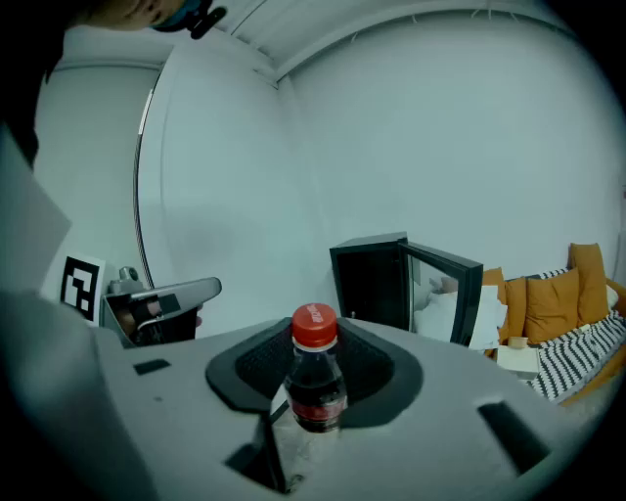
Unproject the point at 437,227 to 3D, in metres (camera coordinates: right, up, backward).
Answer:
(0.734, 0.126, -0.724)

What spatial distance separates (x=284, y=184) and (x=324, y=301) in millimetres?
968

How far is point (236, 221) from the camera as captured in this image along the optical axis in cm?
70.3

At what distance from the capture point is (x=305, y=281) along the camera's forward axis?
1067mm

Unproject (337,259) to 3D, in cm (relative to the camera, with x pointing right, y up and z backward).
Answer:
(12.3, -5.7, -75.4)

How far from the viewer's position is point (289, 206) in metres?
1.020

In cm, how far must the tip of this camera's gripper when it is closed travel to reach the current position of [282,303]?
84.1

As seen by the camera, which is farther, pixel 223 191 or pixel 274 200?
pixel 274 200

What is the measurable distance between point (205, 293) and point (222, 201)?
2.158 ft

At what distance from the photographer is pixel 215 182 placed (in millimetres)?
621

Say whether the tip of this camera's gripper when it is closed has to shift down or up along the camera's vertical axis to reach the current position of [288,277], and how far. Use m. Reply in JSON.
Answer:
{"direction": "down", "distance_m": 0.133}

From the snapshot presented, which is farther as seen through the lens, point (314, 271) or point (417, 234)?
point (314, 271)

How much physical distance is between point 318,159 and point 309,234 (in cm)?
58.4

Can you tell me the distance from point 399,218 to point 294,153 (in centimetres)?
94.5

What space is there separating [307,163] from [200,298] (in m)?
1.158

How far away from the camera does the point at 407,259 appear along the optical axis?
50.9cm

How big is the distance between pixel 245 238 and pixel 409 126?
3.871 feet

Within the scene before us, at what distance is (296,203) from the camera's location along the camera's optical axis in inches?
42.96

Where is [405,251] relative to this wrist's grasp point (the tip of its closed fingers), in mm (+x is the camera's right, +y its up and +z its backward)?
(351, 41, -399)

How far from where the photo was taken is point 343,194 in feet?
3.215

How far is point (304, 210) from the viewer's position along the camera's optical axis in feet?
3.704

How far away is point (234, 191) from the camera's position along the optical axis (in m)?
0.702

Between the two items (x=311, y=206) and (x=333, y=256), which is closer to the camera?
(x=333, y=256)

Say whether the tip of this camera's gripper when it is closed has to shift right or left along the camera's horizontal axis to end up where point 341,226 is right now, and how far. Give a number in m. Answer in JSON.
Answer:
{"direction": "right", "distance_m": 0.205}

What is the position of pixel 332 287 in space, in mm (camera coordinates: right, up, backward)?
(140, -300, -1123)
